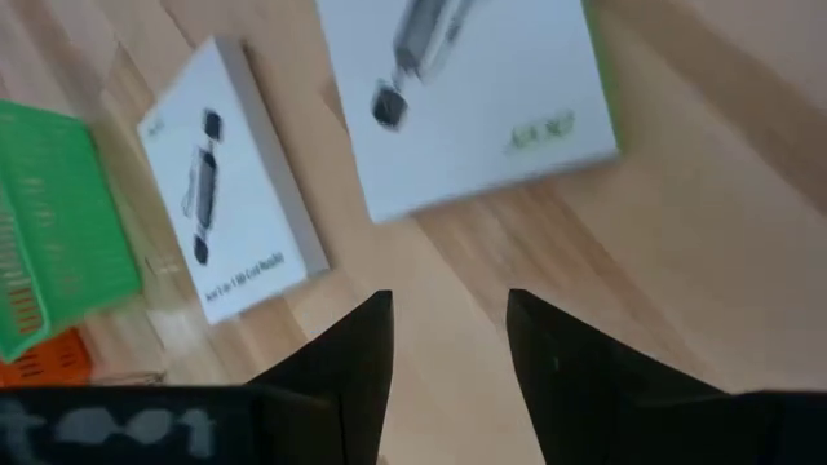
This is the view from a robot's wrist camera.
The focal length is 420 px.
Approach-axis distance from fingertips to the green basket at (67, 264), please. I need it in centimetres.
About 12.8cm.
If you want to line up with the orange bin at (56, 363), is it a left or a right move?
Left.
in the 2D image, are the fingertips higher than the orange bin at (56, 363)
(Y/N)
Y.
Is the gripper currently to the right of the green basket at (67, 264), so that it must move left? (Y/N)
Y.
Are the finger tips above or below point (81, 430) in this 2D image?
Above.
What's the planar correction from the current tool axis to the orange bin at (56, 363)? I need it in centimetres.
30.1cm left and 15.4cm down.
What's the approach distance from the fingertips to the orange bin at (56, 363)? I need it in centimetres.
About 18.0cm.
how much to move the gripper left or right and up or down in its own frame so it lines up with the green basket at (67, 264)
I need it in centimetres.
21.8cm left and 4.4cm down.
